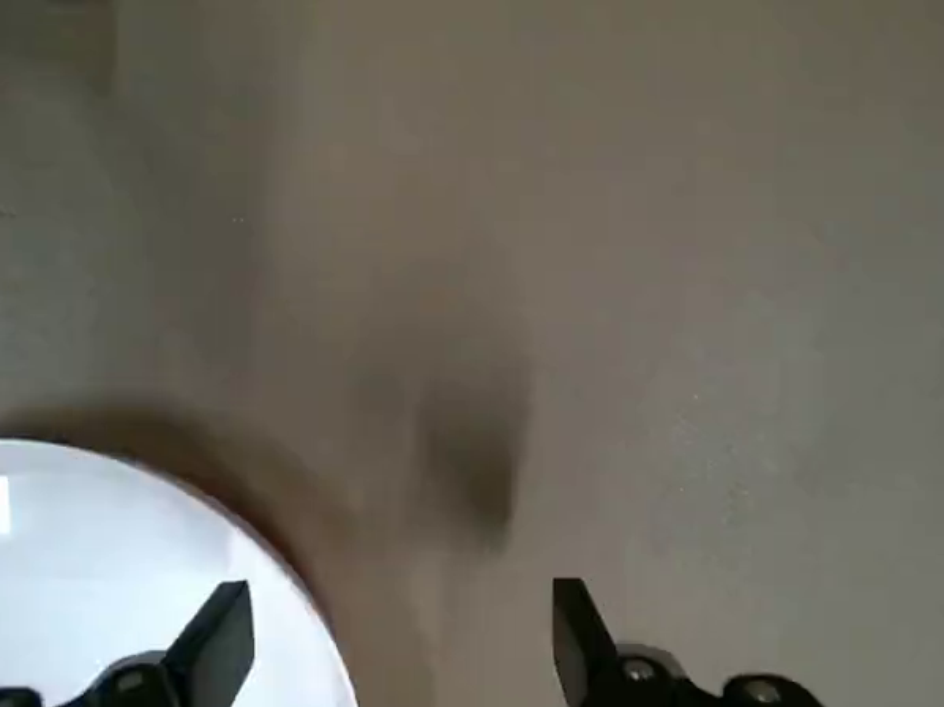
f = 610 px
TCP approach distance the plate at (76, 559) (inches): 1
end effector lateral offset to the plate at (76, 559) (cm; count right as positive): -10
